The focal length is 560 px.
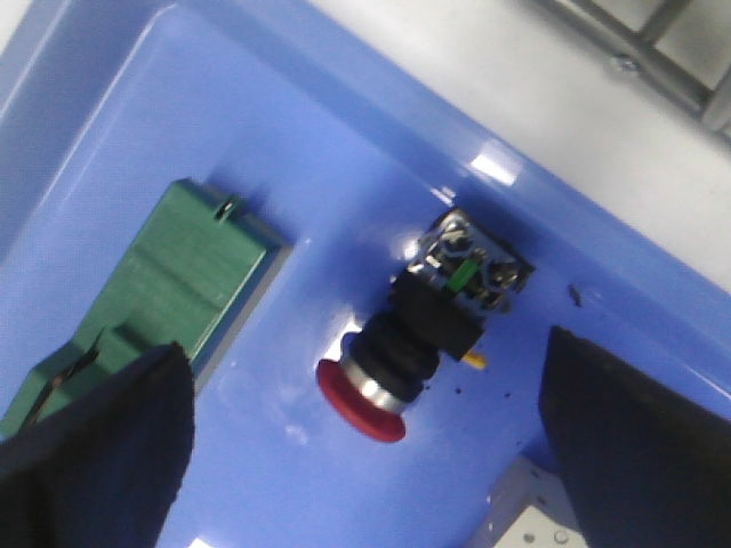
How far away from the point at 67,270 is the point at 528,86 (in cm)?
19.9

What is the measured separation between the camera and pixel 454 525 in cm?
21.3

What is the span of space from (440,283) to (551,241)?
39mm

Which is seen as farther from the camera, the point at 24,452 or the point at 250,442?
the point at 250,442

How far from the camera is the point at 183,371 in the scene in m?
0.106

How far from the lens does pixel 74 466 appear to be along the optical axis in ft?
0.231

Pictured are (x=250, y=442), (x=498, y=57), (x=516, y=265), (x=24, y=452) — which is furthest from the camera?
(x=250, y=442)

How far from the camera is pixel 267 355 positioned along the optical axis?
0.224 m

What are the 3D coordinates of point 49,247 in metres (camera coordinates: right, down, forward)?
(-0.134, -0.001, 0.238)

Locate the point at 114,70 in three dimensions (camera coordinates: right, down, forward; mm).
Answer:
(-102, -72, 228)

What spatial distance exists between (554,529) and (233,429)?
4.95 inches

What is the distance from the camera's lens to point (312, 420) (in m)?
0.222

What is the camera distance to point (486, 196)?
7.35 inches

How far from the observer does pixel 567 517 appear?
6.95 inches

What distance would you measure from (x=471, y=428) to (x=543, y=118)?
0.386 feet

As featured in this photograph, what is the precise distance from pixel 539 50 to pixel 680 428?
0.161 meters

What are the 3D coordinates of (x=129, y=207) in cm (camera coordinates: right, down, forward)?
(-9.7, -1.7, 23.1)

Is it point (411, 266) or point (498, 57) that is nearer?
point (411, 266)

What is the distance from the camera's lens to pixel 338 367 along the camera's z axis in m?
0.194

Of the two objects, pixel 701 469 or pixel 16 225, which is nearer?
pixel 701 469

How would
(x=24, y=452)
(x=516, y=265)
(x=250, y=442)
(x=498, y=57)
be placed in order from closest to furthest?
(x=24, y=452), (x=516, y=265), (x=498, y=57), (x=250, y=442)

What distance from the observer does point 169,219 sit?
0.197m

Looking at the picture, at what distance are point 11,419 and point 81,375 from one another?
2.7cm
